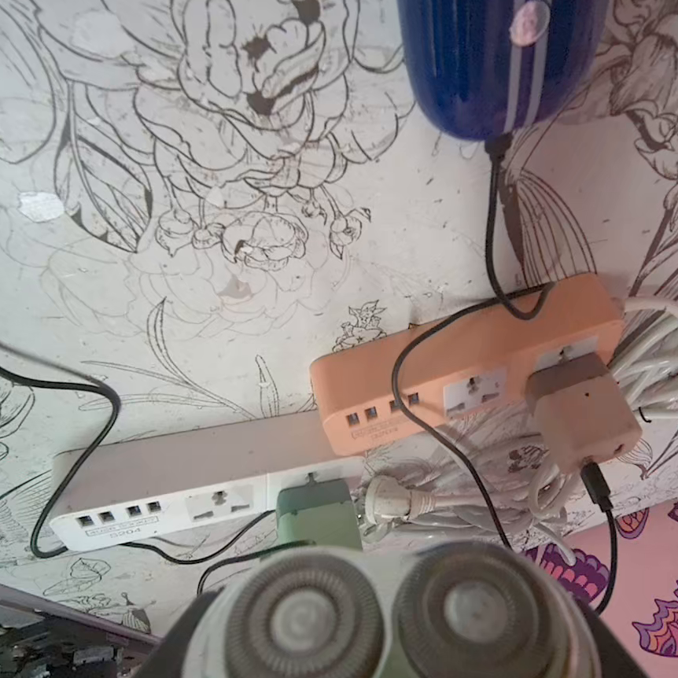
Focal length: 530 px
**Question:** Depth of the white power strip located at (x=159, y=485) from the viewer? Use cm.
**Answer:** roughly 26 cm

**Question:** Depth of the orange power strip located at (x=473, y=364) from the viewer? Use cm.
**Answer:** roughly 26 cm

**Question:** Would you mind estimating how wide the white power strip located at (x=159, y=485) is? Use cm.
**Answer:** roughly 5 cm

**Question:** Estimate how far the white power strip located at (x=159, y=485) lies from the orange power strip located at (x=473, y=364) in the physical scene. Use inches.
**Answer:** roughly 7 in

